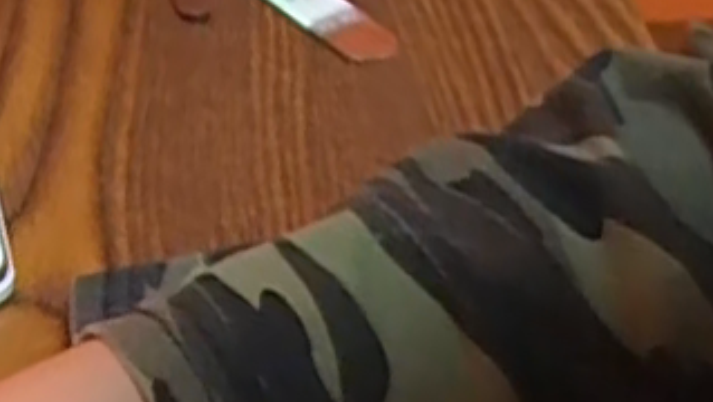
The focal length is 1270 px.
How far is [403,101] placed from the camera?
0.39 m

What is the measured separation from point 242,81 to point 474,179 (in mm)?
141

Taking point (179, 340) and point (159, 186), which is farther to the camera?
point (159, 186)

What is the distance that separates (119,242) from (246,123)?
6.1 cm

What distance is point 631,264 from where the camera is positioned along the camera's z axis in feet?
0.86

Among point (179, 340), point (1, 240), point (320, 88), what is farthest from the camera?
point (320, 88)

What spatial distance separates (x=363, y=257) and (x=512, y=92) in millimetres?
156

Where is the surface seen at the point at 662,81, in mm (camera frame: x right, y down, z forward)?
(69, -27, 290)

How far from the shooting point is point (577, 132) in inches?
11.21

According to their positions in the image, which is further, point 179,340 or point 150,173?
point 150,173

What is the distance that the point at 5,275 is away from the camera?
316 millimetres

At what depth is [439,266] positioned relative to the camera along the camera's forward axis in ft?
0.83

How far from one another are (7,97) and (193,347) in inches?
6.91

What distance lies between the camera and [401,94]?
390 millimetres

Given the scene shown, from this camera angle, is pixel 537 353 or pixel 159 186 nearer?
pixel 537 353

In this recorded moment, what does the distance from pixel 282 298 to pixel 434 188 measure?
0.05 meters

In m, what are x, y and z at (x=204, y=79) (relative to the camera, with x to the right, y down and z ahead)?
(-0.047, -0.038, 0.395)

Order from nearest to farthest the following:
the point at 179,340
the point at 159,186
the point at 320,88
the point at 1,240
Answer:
the point at 179,340, the point at 1,240, the point at 159,186, the point at 320,88

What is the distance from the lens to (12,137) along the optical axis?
370mm

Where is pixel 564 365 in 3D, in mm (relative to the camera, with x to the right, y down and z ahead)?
(41, 33, 256)

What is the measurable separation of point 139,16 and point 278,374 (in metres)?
0.21

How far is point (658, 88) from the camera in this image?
0.950 feet

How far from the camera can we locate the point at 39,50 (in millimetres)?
403
